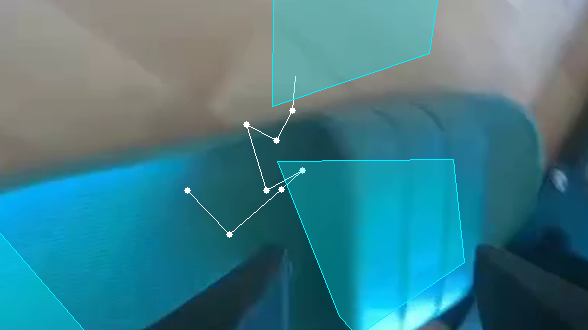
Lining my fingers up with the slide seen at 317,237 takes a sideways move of 0.9 inches left.
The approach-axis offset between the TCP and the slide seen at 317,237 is 3.0 inches.
